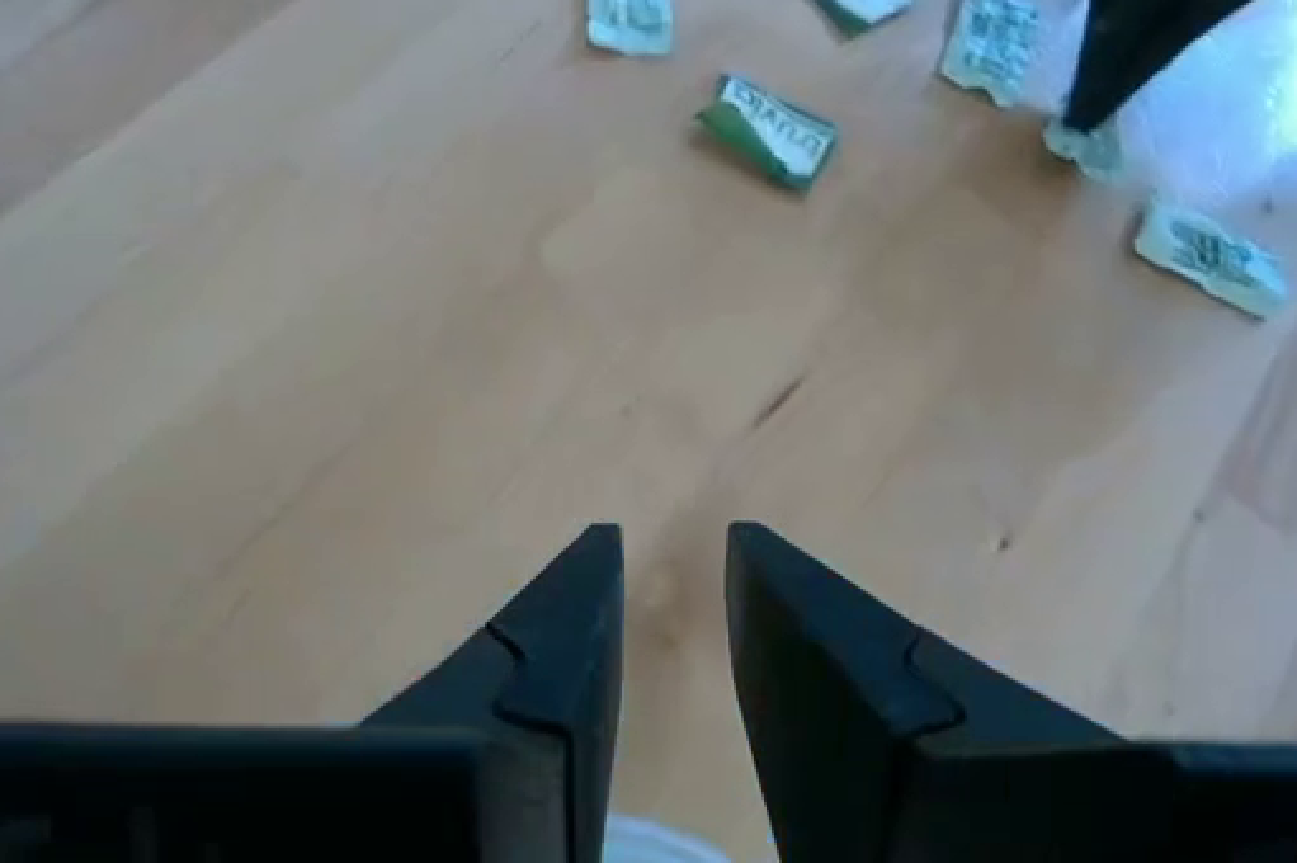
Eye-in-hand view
* **camera depth of the green packet located at (785, 140):** 314 millimetres
* **the green packet located at (785, 140) long side:** 51 millimetres
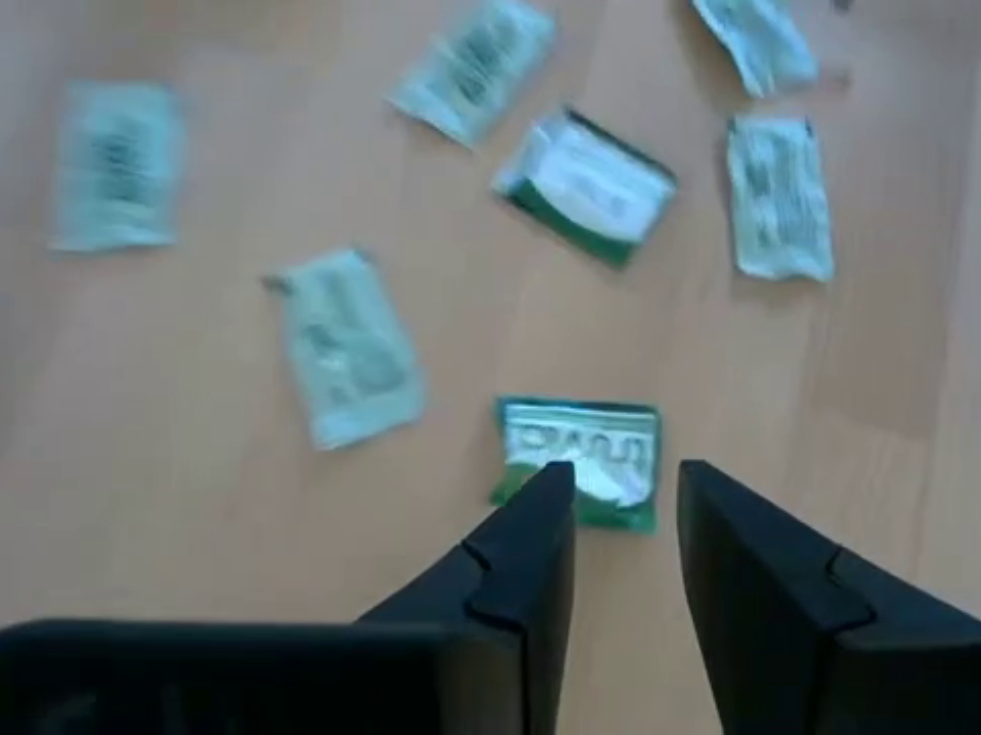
* **camera depth of the green-and-white packet located at (121, 133):** 224 millimetres
